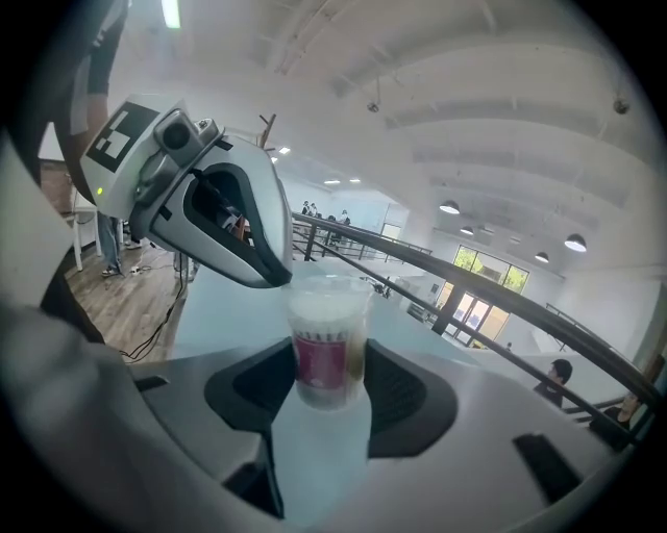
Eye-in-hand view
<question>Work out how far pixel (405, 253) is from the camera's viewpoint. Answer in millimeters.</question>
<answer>840</answer>
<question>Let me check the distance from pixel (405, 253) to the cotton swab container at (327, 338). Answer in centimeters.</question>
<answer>87.6</answer>
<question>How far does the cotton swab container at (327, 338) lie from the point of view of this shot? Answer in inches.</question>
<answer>2.9</answer>
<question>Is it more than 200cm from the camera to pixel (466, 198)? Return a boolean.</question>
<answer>true</answer>
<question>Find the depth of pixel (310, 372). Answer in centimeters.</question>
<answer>8.0</answer>
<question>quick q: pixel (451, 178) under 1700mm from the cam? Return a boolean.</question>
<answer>false</answer>
